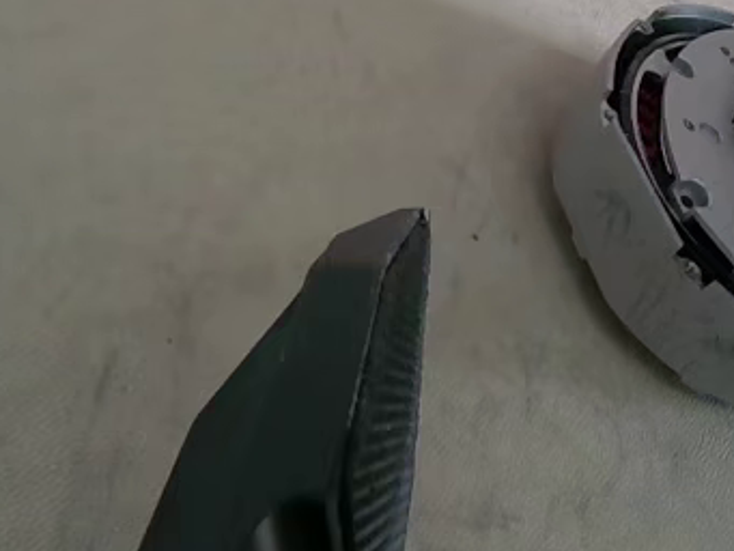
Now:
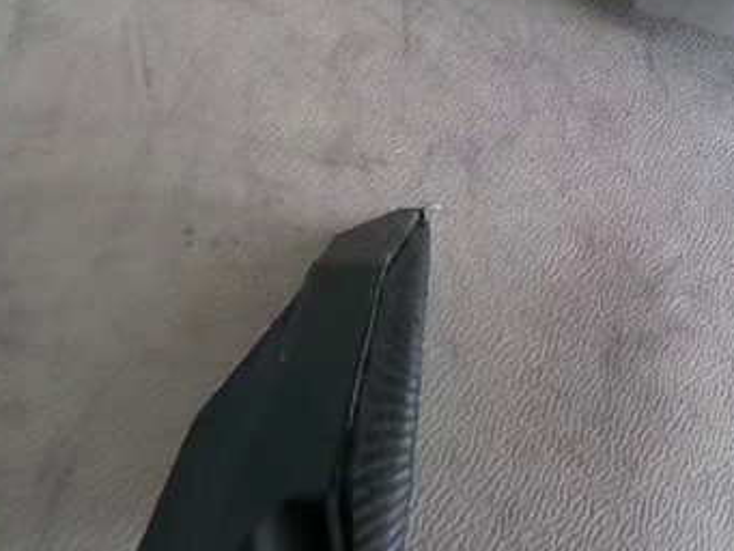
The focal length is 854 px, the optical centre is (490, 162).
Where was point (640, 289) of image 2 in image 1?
out of view
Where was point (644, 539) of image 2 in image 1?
out of view
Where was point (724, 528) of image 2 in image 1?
out of view
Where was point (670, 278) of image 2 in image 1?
out of view
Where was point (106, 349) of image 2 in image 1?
out of view
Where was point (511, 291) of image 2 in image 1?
out of view
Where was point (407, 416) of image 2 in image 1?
on the gripper
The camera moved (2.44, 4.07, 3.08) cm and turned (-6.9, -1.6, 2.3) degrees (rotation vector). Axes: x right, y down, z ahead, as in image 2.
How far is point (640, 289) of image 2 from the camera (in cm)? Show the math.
Same point in image 1: out of view, so can't triangulate
Depth: about 11.9 cm
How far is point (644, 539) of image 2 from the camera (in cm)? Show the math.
Same point in image 1: out of view, so can't triangulate
Depth: about 10.1 cm
